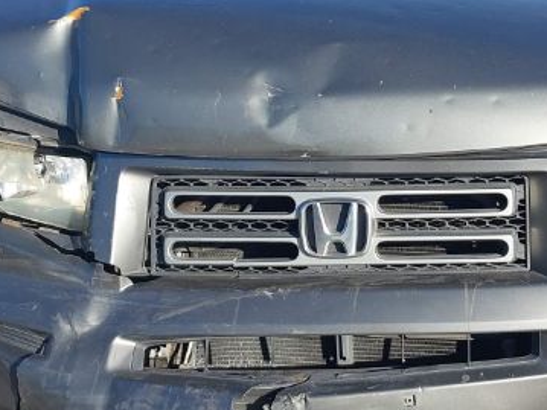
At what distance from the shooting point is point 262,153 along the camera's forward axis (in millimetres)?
2269

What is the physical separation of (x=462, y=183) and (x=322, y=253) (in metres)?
0.35

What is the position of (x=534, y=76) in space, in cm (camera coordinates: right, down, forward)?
(60, -30, 231)

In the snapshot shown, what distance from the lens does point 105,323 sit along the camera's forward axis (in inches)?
88.1

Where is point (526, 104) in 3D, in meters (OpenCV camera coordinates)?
(0.57, -0.23, 2.26)

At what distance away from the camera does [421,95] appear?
2279mm

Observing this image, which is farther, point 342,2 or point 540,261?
point 342,2

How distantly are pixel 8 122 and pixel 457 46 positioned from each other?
1.09m

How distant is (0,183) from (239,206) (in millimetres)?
573

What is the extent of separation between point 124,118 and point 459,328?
0.88 metres

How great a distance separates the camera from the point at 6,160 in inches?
97.2

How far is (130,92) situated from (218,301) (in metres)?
0.53

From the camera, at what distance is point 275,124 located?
2.27 metres

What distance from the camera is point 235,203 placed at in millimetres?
2377

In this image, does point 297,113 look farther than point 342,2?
No

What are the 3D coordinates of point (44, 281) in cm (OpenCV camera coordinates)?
(-50, 17, 231)

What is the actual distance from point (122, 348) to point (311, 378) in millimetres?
408

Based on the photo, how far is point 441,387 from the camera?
218 cm

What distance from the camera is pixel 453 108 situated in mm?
2256

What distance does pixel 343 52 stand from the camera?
2394 mm
